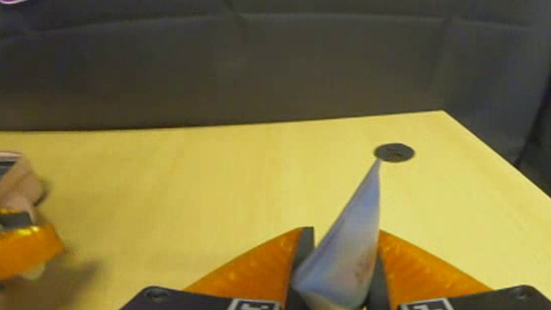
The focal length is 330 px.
[INFO] true distance the point at (91, 283) to the point at (170, 110): 13.4 inches
[INFO] sensor-to-point at (468, 48) distance: 18.2 inches
[INFO] which farther the point at (208, 211) vs the point at (170, 110): The point at (170, 110)
[INFO] the point at (91, 283) z-depth: 9.9 inches
[INFO] camera depth of the point at (163, 16): 15.6 inches
